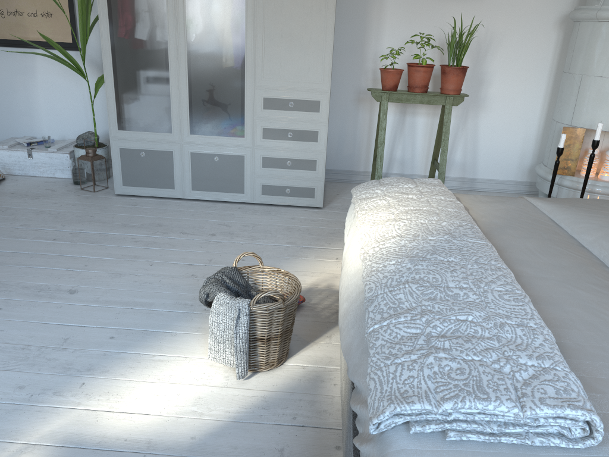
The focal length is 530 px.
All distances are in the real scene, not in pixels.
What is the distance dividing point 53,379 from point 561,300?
63.4 inches

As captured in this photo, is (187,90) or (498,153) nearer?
(187,90)

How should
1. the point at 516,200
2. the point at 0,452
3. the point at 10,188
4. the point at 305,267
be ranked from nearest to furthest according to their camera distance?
the point at 0,452 → the point at 516,200 → the point at 305,267 → the point at 10,188

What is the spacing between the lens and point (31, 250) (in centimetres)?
276

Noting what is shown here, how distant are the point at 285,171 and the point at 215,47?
8.73 feet

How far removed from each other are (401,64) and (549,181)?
1.34 metres

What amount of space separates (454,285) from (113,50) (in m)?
5.96

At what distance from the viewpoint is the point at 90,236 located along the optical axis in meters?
2.96

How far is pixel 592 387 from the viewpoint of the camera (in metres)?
1.02

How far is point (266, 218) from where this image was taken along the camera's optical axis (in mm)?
3368

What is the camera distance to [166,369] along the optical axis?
1.88 m

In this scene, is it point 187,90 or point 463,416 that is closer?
point 463,416

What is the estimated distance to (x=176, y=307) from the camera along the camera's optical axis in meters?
2.28

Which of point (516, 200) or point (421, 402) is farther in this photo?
point (516, 200)

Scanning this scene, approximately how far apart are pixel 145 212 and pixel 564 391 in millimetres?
2873

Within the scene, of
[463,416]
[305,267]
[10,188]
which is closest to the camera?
[463,416]

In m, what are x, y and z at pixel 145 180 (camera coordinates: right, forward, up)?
(-1.08, 3.58, 0.39)

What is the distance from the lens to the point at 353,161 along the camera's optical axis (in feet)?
13.8

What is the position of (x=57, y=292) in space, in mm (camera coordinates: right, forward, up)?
(-1106, 2359, -243)

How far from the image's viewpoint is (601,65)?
3205mm

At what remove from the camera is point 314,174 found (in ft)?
11.5

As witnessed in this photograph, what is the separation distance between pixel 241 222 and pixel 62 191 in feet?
4.47

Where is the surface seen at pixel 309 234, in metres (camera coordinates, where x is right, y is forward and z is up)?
(0.03, 3.14, 0.02)
